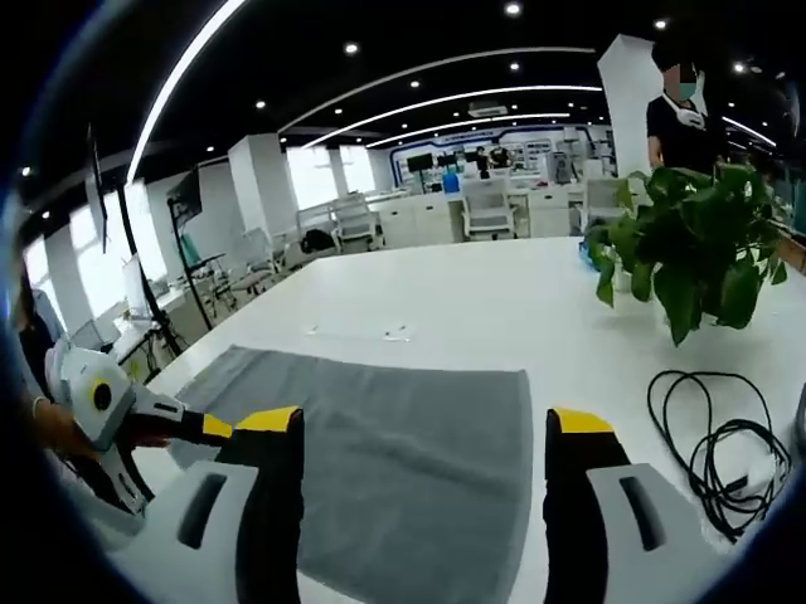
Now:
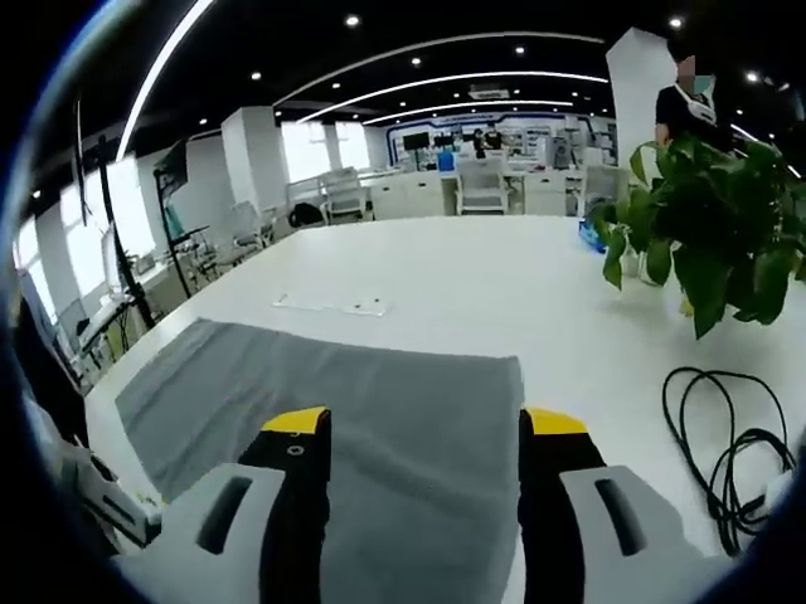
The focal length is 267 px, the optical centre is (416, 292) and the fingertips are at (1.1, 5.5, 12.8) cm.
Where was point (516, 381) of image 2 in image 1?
[525, 392]
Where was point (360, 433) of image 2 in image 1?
[402, 438]
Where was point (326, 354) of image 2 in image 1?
[366, 376]
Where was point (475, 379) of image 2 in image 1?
[491, 390]
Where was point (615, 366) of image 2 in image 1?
[606, 372]
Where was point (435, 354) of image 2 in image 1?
[457, 371]
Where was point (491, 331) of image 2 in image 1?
[503, 350]
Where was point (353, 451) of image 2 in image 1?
[398, 452]
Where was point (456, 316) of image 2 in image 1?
[473, 338]
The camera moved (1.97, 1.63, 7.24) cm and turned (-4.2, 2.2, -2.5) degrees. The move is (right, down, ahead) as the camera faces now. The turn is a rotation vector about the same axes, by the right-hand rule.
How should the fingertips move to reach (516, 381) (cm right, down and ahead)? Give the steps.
Match in image 1: (525, 392)
Lens distortion: too large to triangulate
Depth ≈ 26.3 cm
Right of the camera ≈ 10.8 cm
Down from the camera ≈ 9.7 cm
Offset = (right, down, depth) - fingertips = (10.8, 9.7, 26.3) - (1.1, 5.5, 12.8) = (9.7, 4.2, 13.5) cm
Between the fingers? no
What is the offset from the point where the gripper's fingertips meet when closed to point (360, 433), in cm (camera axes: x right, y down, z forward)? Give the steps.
Match in image 1: (402, 438)
Lens distortion: too large to triangulate
Depth ≈ 23.3 cm
Right of the camera ≈ -5.5 cm
Down from the camera ≈ 13.9 cm
Offset = (right, down, depth) - fingertips = (-5.5, 13.9, 23.3) - (1.1, 5.5, 12.8) = (-6.6, 8.4, 10.5) cm
Between the fingers? no
